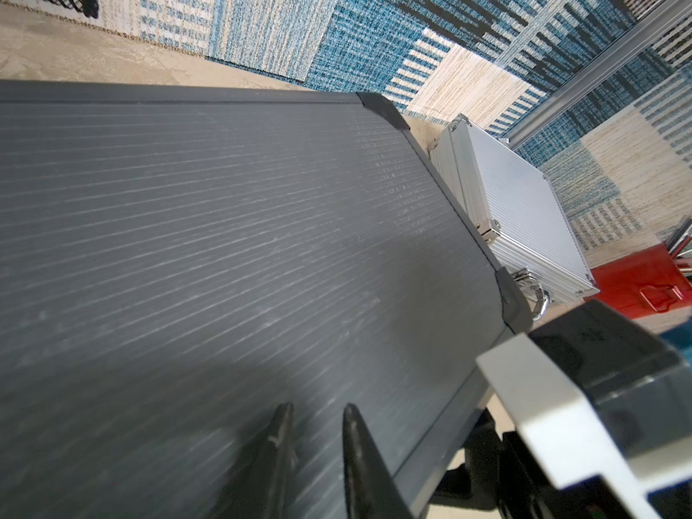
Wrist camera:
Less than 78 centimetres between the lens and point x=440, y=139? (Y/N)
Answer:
Y
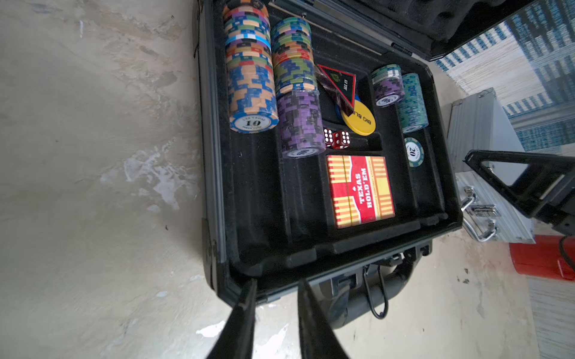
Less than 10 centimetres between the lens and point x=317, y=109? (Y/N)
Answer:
N
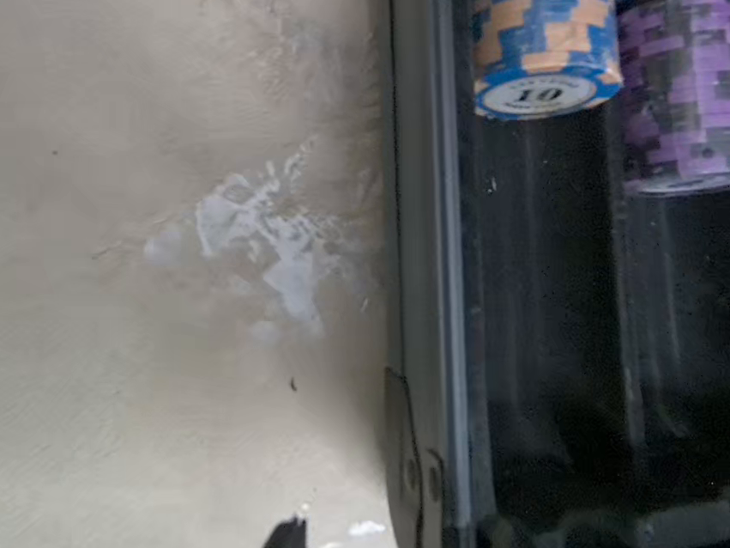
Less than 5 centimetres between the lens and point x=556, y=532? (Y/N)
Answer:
N
